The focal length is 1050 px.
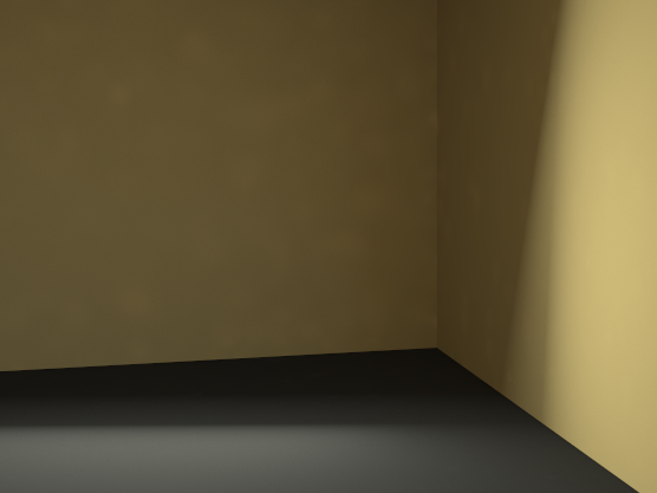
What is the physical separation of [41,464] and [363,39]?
127 inches

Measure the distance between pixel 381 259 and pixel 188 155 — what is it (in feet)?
4.36

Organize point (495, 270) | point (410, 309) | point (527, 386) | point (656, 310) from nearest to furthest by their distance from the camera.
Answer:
1. point (656, 310)
2. point (527, 386)
3. point (495, 270)
4. point (410, 309)

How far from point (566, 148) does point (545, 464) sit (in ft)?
4.41

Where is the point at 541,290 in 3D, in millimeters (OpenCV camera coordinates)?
(988, 203, 4822)

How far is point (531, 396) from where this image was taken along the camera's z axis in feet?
16.4

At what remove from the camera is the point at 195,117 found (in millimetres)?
6216

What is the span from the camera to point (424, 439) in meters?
4.64

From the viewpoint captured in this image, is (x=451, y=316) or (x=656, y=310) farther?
(x=451, y=316)

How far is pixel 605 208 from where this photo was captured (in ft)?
13.5

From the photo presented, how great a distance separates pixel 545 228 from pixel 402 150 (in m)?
1.84

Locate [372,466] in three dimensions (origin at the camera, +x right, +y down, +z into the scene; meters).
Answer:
(0.18, 0.91, 4.27)

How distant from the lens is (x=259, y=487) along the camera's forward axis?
13.3 ft

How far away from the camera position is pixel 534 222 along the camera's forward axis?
4.89 meters

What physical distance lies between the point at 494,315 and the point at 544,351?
70cm

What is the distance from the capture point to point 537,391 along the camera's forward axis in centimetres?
491

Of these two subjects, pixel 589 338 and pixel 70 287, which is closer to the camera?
pixel 589 338

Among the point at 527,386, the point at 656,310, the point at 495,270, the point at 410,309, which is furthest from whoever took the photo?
the point at 410,309

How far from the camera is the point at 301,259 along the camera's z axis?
6411 millimetres

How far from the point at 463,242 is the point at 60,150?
237 cm

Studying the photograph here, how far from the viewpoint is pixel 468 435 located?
15.3 ft

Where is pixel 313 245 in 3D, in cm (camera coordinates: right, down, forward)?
(-9, -1, 642)
